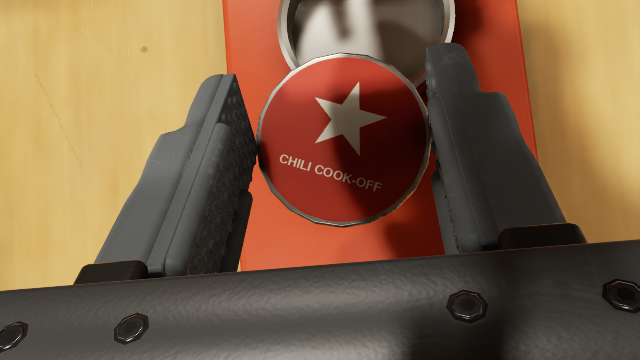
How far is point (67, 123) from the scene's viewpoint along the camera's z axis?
257 millimetres

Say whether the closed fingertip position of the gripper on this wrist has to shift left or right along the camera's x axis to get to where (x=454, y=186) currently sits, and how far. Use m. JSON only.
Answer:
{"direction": "right", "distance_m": 0.020}

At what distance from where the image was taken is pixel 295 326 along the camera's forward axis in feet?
0.20

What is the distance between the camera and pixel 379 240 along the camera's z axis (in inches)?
8.28

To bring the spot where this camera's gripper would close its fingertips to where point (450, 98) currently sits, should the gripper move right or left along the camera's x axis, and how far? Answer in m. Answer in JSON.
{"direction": "right", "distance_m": 0.025}

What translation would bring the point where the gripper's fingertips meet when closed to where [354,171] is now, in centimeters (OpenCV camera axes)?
(0.6, 2.1, 0.4)

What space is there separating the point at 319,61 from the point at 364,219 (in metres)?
0.05

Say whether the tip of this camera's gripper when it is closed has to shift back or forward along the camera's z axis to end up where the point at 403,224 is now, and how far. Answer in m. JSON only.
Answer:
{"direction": "forward", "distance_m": 0.058}

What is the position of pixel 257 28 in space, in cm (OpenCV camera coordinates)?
(-2.8, -6.8, 22.8)

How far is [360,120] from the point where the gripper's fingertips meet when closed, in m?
0.01

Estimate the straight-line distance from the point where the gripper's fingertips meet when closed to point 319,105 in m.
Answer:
0.009

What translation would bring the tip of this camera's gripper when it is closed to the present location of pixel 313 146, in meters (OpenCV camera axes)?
(-0.007, 0.013, 0.007)

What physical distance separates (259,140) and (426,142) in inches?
2.07

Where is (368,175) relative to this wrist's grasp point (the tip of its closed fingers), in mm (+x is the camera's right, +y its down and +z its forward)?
(10, 22, 3)

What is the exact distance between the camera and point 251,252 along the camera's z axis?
0.22 m

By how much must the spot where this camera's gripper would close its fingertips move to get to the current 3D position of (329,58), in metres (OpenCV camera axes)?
(-0.002, -0.015, 0.009)

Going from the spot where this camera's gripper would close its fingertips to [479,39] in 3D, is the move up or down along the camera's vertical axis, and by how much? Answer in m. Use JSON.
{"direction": "up", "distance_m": 0.036}

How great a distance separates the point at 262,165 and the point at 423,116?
5.3 cm

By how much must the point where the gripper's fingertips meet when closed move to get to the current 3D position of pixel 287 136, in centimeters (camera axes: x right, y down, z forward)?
(-1.5, 1.0, 0.9)

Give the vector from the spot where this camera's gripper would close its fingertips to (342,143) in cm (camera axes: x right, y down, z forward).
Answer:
(0.2, 1.2, 0.6)
